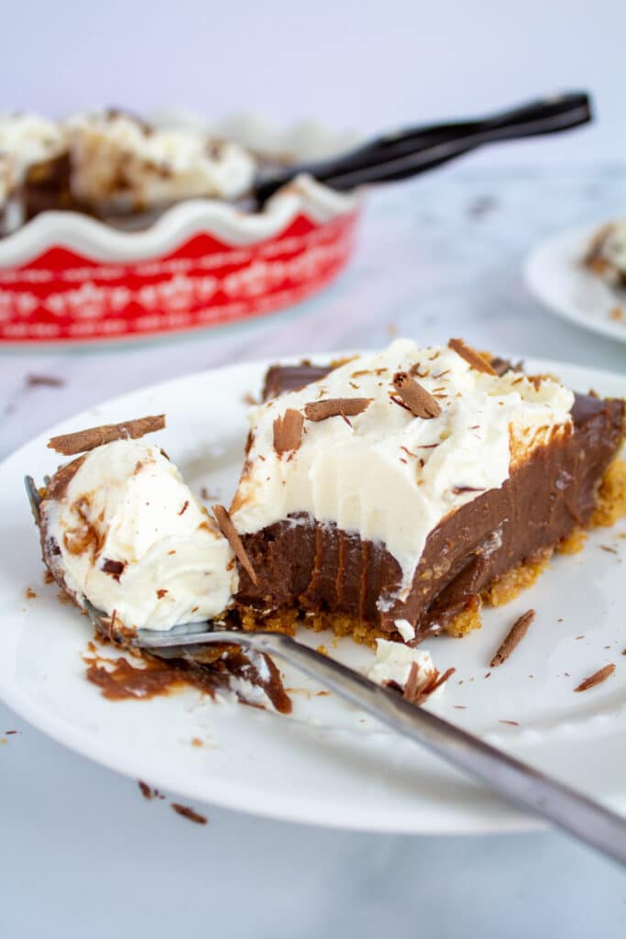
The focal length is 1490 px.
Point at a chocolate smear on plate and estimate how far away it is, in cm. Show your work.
Position in the image: (187, 675)
Endpoints: (87, 671), (280, 679)
Apparent span = sqrt((280 - 87)^2 + (679 - 671)^2) = 193 px
Physical span: about 4.5 cm
Depth = focal length * physical span / apparent span = 1490 * 4.5 / 193 = 34.7 cm
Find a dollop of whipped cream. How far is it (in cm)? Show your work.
Position in the image: (395, 448)
Endpoints: (235, 497), (573, 395)
Apparent span = sqrt((573 - 235)^2 + (497 - 395)^2) = 353 px
Physical span: about 8.8 cm
Depth = focal length * physical span / apparent span = 1490 * 8.8 / 353 = 37.1 cm
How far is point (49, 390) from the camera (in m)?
0.54
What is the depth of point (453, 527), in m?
0.37
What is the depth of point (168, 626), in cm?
35.7
